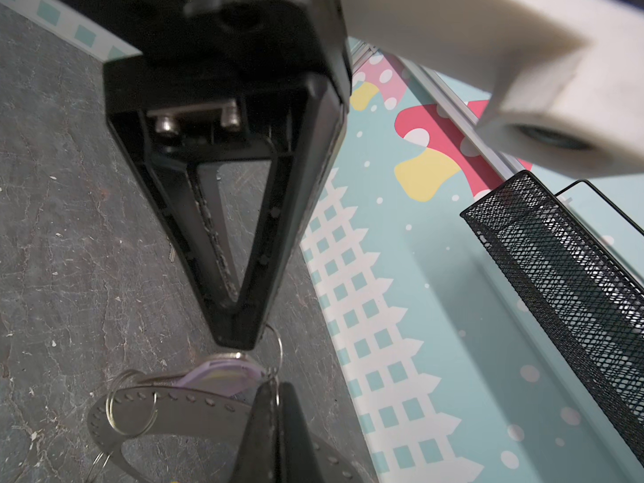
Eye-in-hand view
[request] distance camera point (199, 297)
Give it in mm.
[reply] 96 mm
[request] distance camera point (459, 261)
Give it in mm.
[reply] 582 mm
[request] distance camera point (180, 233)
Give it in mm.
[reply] 92 mm
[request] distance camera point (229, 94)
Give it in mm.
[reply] 70 mm
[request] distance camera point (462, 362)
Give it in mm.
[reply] 546 mm
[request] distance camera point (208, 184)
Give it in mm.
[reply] 106 mm
